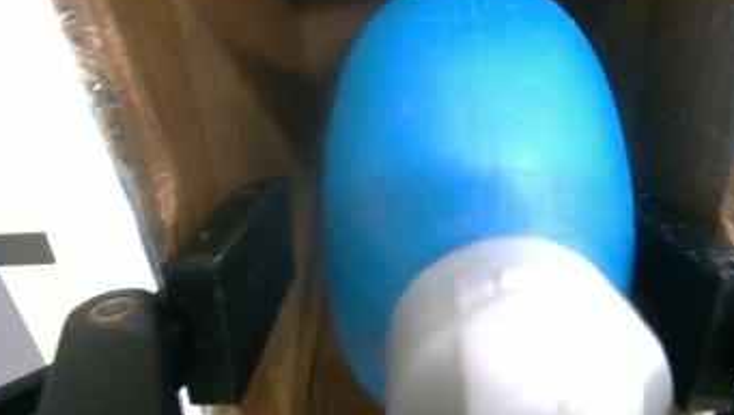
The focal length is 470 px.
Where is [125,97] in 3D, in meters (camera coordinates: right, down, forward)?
(-0.036, -0.017, 0.071)

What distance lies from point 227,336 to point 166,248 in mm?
15

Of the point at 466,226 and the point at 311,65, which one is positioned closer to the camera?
the point at 466,226

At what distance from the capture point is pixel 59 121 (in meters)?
0.25

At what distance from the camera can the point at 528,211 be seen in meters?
0.06

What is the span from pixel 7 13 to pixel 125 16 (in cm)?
21.8

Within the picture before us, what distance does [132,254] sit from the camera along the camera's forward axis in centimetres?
27.8

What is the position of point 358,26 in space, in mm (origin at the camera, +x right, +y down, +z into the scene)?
(-4, -84, 215)

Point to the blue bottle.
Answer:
[476, 138]

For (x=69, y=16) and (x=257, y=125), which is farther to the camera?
(x=257, y=125)

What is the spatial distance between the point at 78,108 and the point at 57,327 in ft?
0.51

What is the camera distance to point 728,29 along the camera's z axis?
67mm

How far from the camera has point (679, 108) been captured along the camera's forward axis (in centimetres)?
8.2

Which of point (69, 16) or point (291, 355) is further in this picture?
point (291, 355)

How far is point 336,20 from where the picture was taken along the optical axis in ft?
0.70

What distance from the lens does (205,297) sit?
67mm

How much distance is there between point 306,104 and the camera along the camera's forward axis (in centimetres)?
20.6

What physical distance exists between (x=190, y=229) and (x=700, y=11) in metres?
0.09
